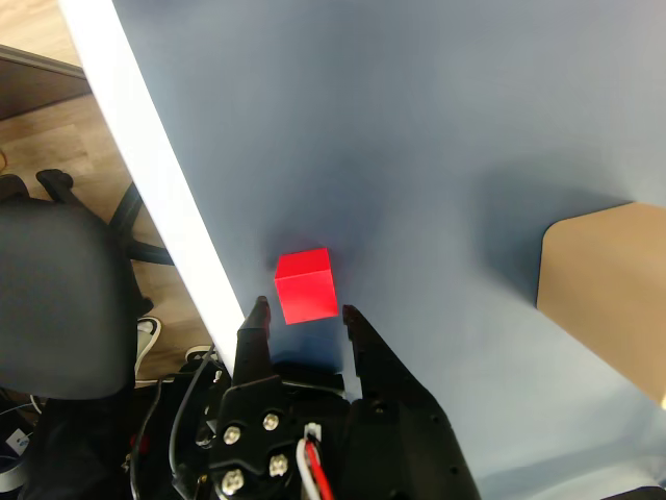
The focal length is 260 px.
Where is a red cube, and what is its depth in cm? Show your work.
Pixel: (304, 276)
Endpoints: (277, 291), (332, 281)
Apparent size = sqrt((332 - 277)^2 + (291 - 281)^2) = 56 px
Physical size ≈ 3.0 cm
Distance = focal length * physical size / apparent size = 260 * 3.0 / 56 = 13.9 cm
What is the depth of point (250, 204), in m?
0.16
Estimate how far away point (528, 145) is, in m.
0.16
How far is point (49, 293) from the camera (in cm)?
47.4
